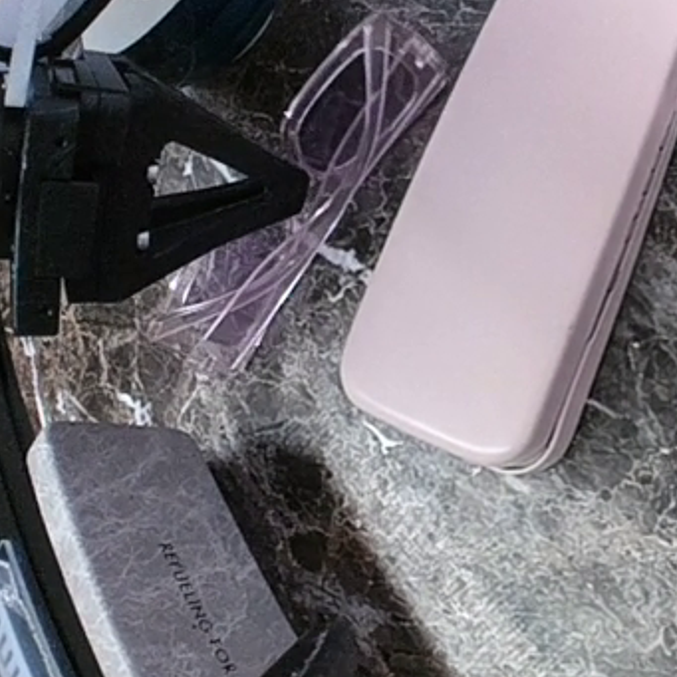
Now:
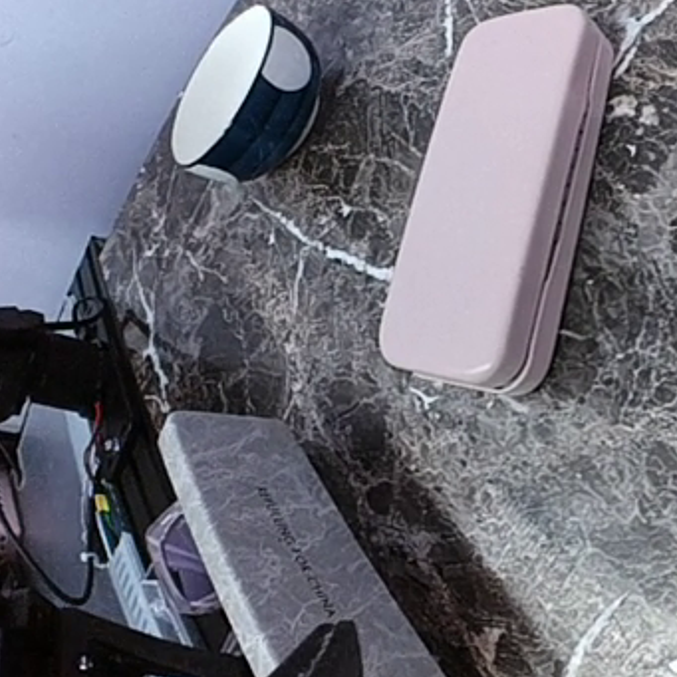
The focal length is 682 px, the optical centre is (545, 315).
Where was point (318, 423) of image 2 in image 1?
[228, 431]
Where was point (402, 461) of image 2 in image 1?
[343, 512]
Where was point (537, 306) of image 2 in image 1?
[573, 374]
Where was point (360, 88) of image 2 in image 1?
[334, 0]
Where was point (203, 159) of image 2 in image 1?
[124, 53]
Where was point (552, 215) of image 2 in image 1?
[614, 257]
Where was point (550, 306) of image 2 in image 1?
[586, 372]
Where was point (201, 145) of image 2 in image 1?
[125, 36]
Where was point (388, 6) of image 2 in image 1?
out of view
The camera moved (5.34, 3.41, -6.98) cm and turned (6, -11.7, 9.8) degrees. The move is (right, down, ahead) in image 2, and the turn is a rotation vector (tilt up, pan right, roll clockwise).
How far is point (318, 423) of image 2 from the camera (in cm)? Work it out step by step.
Match in image 1: (228, 431)
Lens distortion: too large to triangulate
Estimated depth ≈ 33.0 cm
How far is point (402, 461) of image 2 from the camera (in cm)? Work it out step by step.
Match in image 1: (343, 512)
Lens distortion: too large to triangulate
Estimated depth ≈ 29.2 cm
